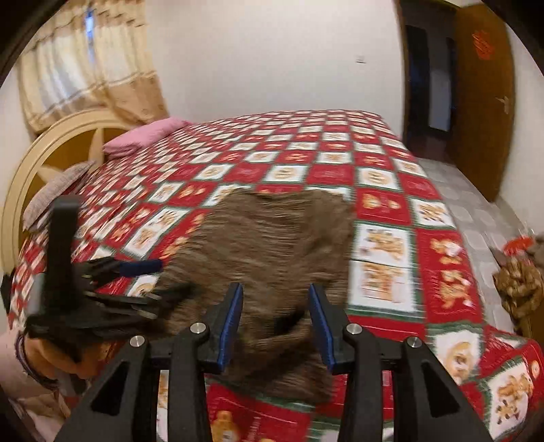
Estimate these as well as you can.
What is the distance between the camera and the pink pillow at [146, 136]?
Estimated at 43.6 in.
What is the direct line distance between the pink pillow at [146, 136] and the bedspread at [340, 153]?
My estimate is 51.0 in.
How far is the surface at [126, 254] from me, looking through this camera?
12.0 in from the camera.
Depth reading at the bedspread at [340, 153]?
The depth is 18.7 in.
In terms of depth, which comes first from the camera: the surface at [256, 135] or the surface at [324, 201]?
Closer: the surface at [324, 201]
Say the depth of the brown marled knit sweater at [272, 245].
9.5 in or so.
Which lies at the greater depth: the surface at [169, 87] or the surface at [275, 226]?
It would be the surface at [169, 87].
